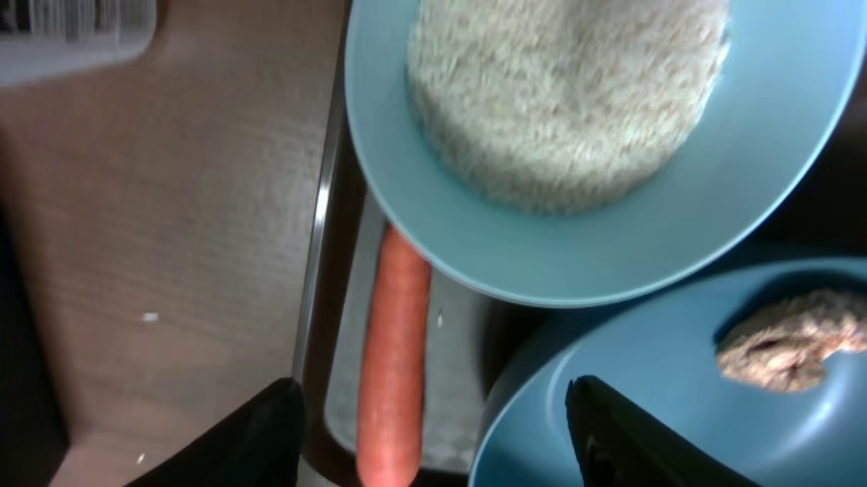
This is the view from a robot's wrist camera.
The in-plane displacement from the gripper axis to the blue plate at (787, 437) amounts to 178 mm right and 113 mm down.
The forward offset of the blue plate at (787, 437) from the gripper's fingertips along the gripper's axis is 85 mm.
